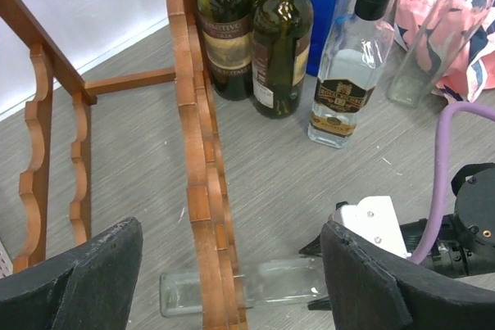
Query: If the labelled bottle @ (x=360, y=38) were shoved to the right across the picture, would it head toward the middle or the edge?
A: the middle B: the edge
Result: B: the edge
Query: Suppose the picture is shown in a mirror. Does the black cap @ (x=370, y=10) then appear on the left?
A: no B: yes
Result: B: yes
